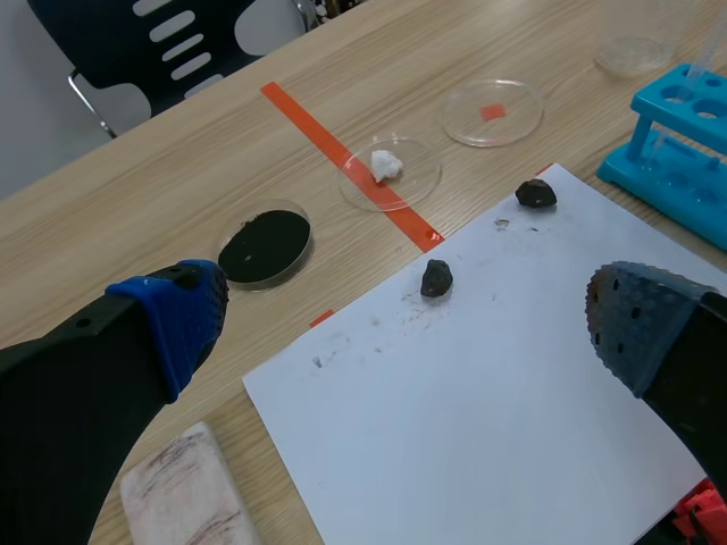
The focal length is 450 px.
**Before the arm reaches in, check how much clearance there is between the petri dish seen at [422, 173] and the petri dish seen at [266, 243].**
4cm

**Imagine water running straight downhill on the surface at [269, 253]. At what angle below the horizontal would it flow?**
2°

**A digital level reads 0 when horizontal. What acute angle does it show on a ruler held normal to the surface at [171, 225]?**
90°

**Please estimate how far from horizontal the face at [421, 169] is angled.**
1°

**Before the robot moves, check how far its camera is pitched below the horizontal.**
53°

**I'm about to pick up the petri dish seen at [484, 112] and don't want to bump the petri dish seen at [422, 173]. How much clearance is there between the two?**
2cm

